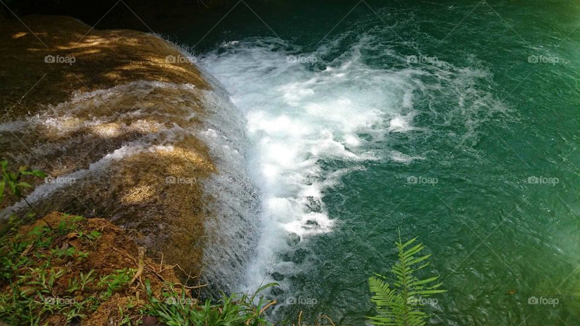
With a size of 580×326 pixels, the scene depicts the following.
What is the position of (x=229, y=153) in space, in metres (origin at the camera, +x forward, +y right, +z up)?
(4.87, -0.82, 0.13)

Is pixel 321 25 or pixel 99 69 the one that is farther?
pixel 321 25

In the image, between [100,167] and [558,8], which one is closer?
[100,167]

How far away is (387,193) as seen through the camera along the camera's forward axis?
495 cm

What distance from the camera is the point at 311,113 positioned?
628 cm

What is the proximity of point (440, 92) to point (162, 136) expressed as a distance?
16.2ft

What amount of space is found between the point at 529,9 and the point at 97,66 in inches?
383

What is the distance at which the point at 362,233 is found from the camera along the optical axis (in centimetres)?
445

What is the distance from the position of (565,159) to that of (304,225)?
4.08m

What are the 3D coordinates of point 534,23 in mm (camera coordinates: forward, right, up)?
(8430, 5721, 3266)

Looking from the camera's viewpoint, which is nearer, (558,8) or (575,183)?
(575,183)

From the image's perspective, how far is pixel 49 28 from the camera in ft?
20.2

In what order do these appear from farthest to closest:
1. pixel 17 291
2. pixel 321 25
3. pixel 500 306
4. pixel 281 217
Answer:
1. pixel 321 25
2. pixel 281 217
3. pixel 500 306
4. pixel 17 291

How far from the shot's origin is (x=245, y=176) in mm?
4824

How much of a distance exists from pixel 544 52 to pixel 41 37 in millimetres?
9363

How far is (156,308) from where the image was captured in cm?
237

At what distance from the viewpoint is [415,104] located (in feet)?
20.8

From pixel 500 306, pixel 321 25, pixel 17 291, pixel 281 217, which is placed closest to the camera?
pixel 17 291

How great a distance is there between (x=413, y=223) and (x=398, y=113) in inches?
89.7

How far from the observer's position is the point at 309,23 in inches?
353

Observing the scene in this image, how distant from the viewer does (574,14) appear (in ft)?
28.5

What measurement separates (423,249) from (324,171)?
172 centimetres

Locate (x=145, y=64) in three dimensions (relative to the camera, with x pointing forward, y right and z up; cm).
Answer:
(564, -225, 154)
